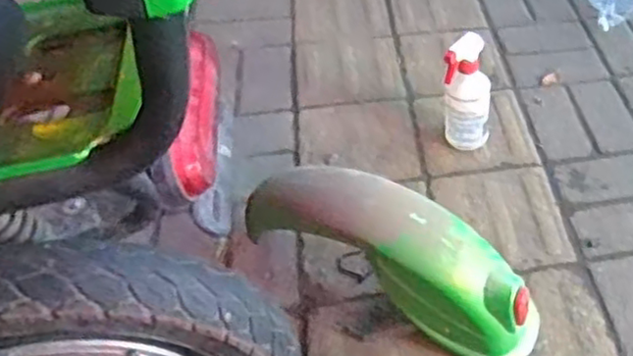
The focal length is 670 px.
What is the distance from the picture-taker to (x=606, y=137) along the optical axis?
109.5 centimetres

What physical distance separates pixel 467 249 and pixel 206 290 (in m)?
0.334

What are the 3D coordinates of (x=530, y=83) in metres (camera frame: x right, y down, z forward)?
(0.403, -0.177, 1.210)

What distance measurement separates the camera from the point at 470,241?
80.7cm

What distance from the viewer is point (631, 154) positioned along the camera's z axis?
3.493 feet

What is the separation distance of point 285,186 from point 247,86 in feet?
1.509

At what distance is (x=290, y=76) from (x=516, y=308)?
2.218 feet

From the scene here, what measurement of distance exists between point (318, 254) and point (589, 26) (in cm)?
75.7

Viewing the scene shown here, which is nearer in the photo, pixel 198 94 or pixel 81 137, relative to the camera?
pixel 81 137

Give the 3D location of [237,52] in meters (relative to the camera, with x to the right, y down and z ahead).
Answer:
(-0.140, -0.243, 1.346)

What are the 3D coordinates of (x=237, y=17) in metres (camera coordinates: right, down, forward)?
(-0.153, -0.332, 1.433)

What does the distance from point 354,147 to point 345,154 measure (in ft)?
0.067

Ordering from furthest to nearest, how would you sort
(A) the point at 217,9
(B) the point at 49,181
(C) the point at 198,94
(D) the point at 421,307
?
(A) the point at 217,9 → (D) the point at 421,307 → (C) the point at 198,94 → (B) the point at 49,181

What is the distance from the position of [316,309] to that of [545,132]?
49.4 centimetres

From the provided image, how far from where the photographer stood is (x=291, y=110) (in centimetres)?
121.5

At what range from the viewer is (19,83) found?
404mm

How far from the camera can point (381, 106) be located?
119.3cm

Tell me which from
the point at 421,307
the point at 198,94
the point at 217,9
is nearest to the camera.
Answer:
the point at 198,94

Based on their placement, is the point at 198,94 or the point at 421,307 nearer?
the point at 198,94

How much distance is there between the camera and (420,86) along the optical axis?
4.133 ft

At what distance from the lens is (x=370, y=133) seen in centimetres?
115.3

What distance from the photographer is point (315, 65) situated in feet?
4.281
